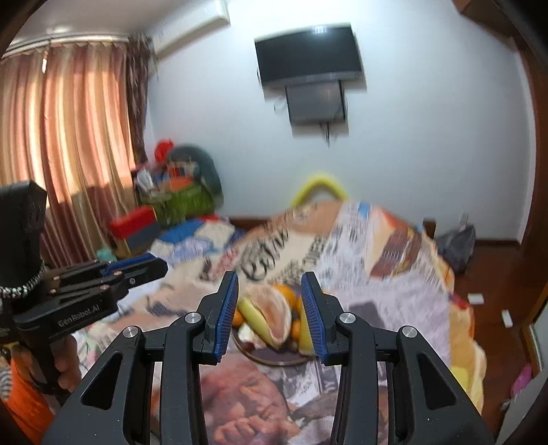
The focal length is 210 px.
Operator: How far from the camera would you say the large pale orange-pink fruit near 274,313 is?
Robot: Looks like 31.7 cm.
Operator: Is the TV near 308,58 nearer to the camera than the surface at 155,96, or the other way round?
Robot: Closer: the TV near 308,58
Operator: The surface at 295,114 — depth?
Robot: Close to 131.8 cm.
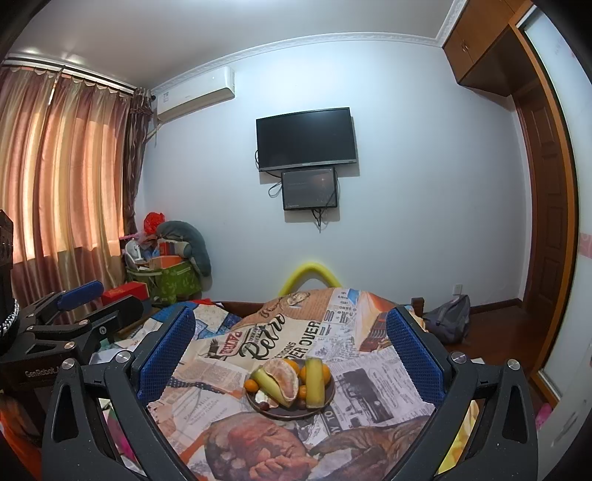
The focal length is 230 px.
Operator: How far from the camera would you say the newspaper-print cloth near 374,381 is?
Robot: Looks like 42.8 cm.
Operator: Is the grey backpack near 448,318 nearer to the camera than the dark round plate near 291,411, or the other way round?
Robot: Closer: the dark round plate
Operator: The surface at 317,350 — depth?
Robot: Close to 61.2 cm.
